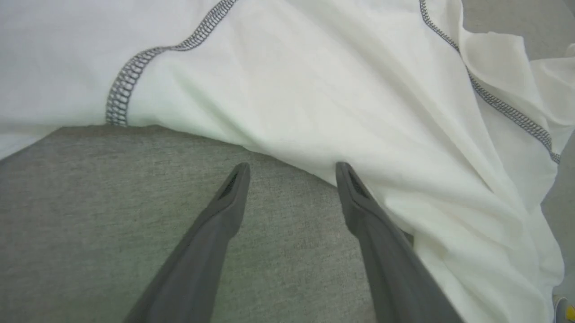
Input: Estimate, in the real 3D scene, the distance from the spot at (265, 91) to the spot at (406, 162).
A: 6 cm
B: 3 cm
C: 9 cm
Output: C
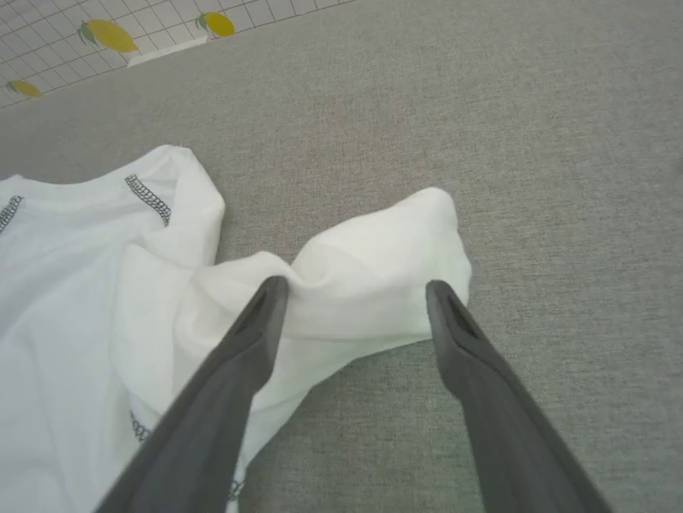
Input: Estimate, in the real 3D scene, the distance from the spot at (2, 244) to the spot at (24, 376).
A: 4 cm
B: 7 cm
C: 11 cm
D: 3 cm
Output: C
